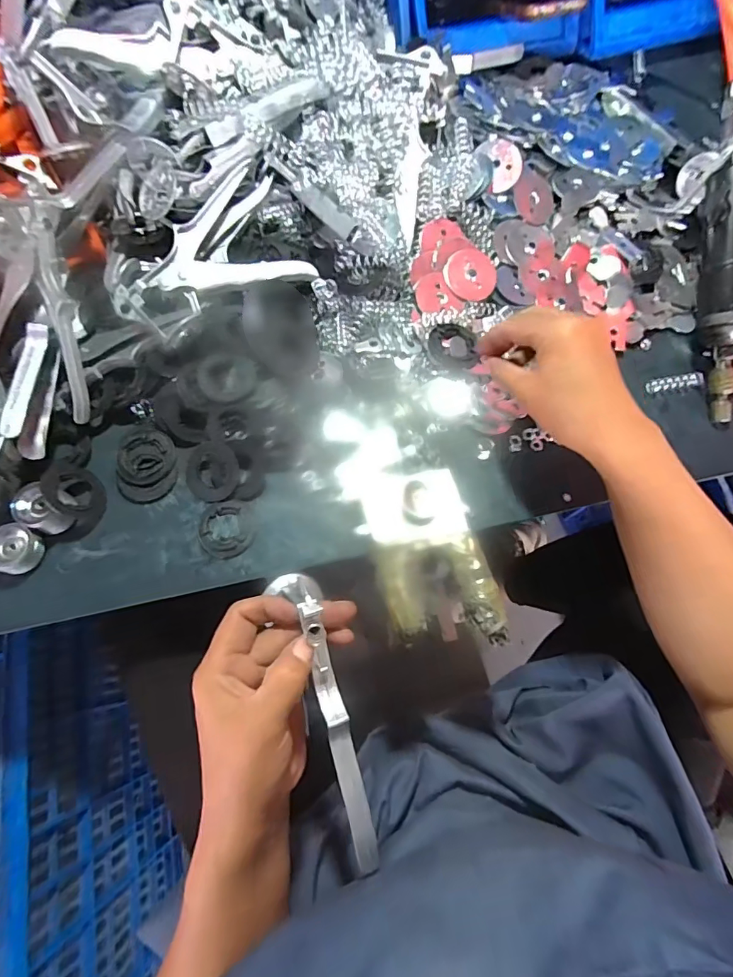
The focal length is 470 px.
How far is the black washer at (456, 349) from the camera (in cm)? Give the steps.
Opposite edges: (427, 344), (476, 344)
Actual size ≈ 4.3 cm
Size in pixels = 476 - 427 = 49 px
Distance from the camera = focal length × actual size / size in pixels = 470 × 4.3 / 49 = 41.2 cm
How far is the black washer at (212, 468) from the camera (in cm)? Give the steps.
Opposite edges: (211, 441), (211, 503)
Actual size ≈ 5.1 cm
Size in pixels = 503 - 441 = 62 px
Distance from the camera = focal length × actual size / size in pixels = 470 × 5.1 / 62 = 38.7 cm
